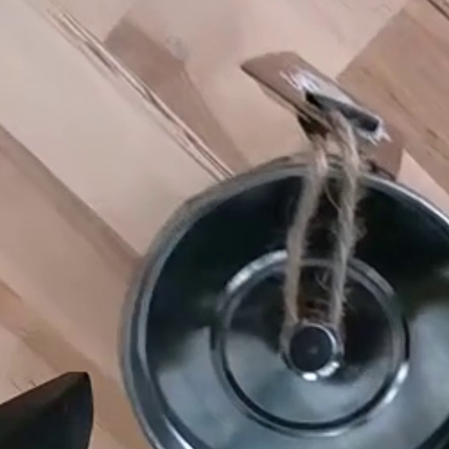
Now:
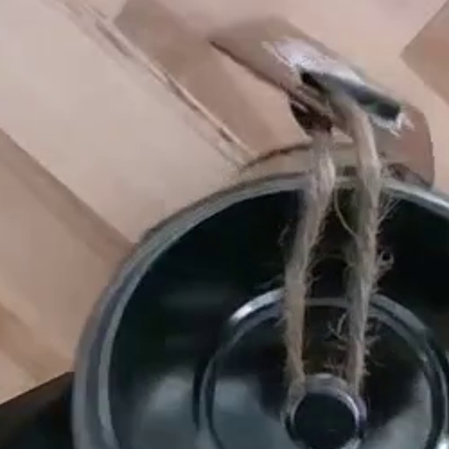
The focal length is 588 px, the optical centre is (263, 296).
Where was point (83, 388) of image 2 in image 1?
moved
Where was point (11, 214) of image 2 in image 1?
[10, 199]
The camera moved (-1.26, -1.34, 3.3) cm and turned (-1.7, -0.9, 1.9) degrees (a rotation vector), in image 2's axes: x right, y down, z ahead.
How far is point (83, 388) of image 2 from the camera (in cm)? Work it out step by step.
In image 1: it moved, so can't triangulate
Estimated depth ≈ 9.0 cm
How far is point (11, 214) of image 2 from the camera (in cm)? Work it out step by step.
In image 1: (10, 199)
Lens distortion: small
Without the rotation = (10, 199) rotated by (1.7, 0.9, -1.9) degrees = (16, 190)
Parallax in y = 190 − 214 = -24 px
Pixels from centre = 190 − 296 = -106 px
Depth = (focal length × move down − pixels from centre × move ahead) / parallax = (588 × (-1.34) − (-106) × 3.3) / (-24) = (-787.92 − (-349.8)) / (-24) = -438.12 / (-24) = 18.3 cm
